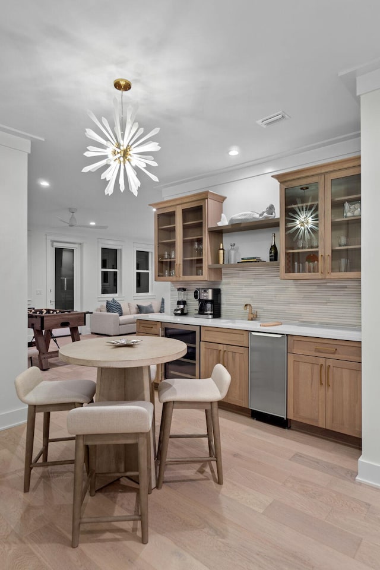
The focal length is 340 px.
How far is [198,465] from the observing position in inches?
98.8

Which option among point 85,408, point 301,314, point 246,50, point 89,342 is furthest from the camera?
point 301,314

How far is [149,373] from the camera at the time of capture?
2.40 meters

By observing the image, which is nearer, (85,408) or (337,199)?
(85,408)

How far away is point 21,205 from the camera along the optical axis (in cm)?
328

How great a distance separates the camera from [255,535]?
5.90ft

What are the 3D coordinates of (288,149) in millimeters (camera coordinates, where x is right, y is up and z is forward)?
(1020, 1402, 3541)

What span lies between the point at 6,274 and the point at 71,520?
2.16 meters

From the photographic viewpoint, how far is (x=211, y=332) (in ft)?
12.0

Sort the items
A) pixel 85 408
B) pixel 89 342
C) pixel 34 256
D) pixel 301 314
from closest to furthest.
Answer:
pixel 85 408
pixel 89 342
pixel 301 314
pixel 34 256

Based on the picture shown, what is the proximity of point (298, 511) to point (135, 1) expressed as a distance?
288 cm

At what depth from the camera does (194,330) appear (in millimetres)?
3805

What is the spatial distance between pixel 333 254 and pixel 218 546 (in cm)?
236

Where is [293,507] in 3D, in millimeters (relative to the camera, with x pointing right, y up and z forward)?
(614, -1325, 2033)

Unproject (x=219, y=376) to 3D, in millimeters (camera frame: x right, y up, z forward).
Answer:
(206, -638, 2387)

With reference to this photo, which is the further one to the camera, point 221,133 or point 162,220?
point 162,220

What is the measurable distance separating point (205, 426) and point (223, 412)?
41 cm

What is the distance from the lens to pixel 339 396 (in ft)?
9.11

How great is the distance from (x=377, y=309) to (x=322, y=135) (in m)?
1.83

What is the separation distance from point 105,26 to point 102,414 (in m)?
2.04

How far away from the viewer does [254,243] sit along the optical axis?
13.0 feet

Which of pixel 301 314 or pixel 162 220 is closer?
pixel 301 314

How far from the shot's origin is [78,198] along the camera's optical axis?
18.2 feet
